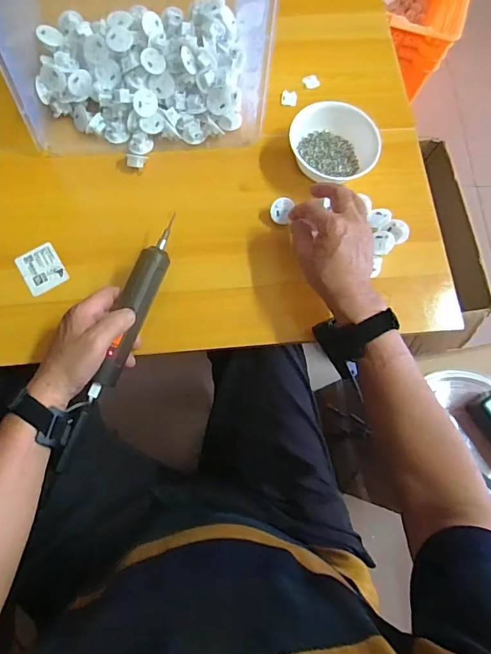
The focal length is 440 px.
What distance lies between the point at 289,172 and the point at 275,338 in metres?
0.227

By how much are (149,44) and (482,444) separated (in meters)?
0.744

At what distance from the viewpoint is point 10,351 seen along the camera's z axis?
20.05 inches

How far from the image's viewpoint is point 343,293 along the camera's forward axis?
45.9 cm

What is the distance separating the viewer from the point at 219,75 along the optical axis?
1.823 ft

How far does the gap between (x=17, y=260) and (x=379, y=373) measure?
44.8 centimetres

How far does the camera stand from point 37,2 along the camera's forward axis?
0.516 metres

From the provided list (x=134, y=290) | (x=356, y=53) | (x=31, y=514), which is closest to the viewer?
(x=31, y=514)

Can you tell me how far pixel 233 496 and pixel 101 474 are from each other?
166 millimetres

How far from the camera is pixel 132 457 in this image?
0.571 metres

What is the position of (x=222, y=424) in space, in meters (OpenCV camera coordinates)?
(-0.030, 0.122, 0.560)

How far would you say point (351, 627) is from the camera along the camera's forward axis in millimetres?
291

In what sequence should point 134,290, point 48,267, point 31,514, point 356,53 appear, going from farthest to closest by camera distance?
point 356,53 → point 48,267 → point 134,290 → point 31,514

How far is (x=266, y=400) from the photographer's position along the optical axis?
1.825 feet

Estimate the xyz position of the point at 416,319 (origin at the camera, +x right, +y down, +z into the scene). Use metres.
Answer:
(0.202, -0.010, 0.532)

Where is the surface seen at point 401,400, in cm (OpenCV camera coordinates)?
(14.7, 6.9, 42.7)

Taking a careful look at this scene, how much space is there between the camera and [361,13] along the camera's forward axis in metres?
0.651

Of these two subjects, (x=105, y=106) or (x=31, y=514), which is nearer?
(x=31, y=514)

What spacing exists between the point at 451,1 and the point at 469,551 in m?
1.149

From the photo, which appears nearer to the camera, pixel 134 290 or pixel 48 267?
pixel 134 290

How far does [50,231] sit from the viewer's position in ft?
1.813

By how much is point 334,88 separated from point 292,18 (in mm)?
129

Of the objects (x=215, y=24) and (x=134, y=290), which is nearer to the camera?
(x=134, y=290)
